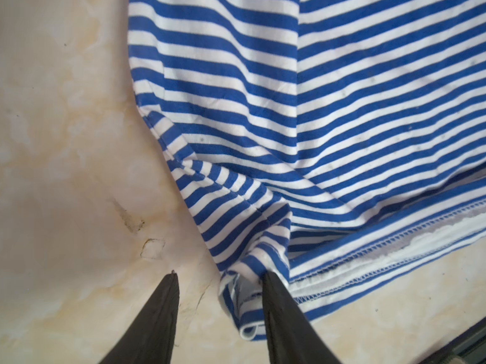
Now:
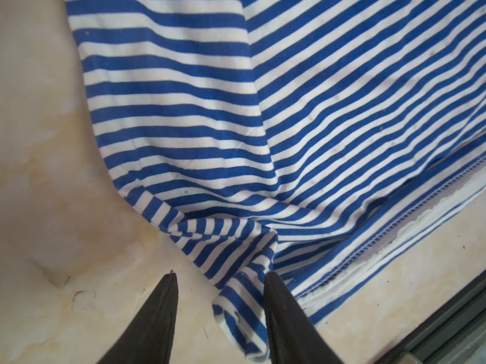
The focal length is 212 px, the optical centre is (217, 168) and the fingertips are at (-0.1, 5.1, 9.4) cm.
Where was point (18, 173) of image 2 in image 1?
[115, 110]
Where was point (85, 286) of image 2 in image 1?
[157, 234]
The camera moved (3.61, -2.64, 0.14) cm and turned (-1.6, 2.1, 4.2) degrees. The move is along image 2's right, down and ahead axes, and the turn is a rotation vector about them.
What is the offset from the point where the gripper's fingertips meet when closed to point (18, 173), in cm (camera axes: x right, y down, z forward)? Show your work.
Same point in image 1: (115, 110)
Lens distortion: small
Without the rotation = (115, 110) rotated by (1.6, -2.1, -4.2) degrees = (100, 111)
Parallax in x = 100 - 18 = 82 px
Pixels from centre = 100 - 217 = -117 px
Depth = (focal length × move right - pixels from centre × move ahead) / parallax = (212 × 3.61 - (-117) × 0.14) / 82 = (765.32 - (-16.38)) / 82 = 781.7 / 82 = 9.5 cm
Right of the camera = (x - centre x) × depth / focal length = (18 - 217) × 9.5 / 212 = -8.9 cm
Down from the camera = (y - centre y) × depth / focal length = (173 - 168) × 9.5 / 212 = 0.2 cm
Offset = (right, down, depth) - fingertips = (-8.9, 0.2, 9.5) - (-0.1, 5.1, 9.4) = (-8.8, -4.9, 0.1) cm
Would closing now pinch that exact spot? no
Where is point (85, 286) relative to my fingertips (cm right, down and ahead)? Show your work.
Same point in image 1: (157, 234)
Lens distortion: small
Without the rotation = (157, 234) rotated by (1.6, -2.1, -4.2) degrees = (154, 233)
Parallax in x = 154 - 85 = 69 px
Pixels from centre = 154 - 217 = -63 px
Depth = (focal length × move right - pixels from centre × move ahead) / parallax = (212 × 3.61 - (-63) × 0.14) / 69 = (765.32 - (-8.82)) / 69 = 774.14 / 69 = 11.2 cm
Right of the camera ≈ -7.0 cm
Down from the camera ≈ 5.9 cm
Offset = (right, down, depth) - fingertips = (-7.0, 5.9, 11.2) - (-0.1, 5.1, 9.4) = (-6.9, 0.8, 1.8) cm
Would closing now pinch that exact spot? no
